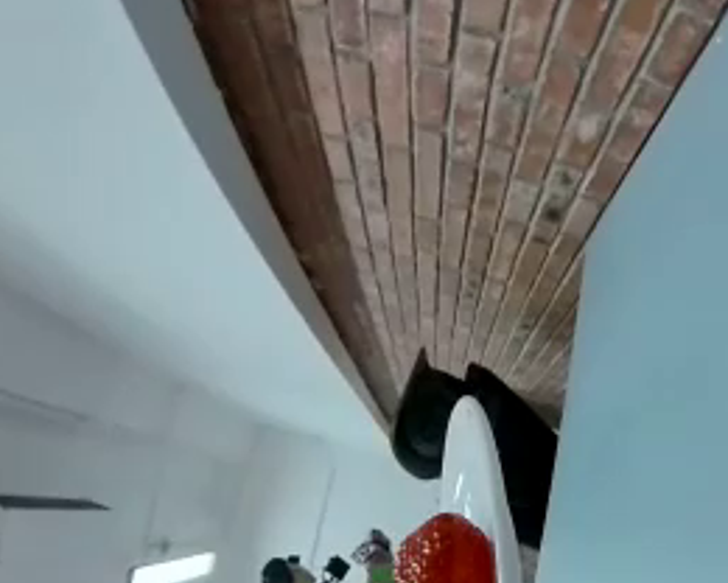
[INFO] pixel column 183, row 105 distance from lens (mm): 714
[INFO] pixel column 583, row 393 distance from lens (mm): 437
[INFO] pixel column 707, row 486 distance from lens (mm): 173
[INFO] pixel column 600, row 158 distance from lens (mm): 567
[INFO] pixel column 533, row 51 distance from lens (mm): 492
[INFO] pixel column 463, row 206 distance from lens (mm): 799
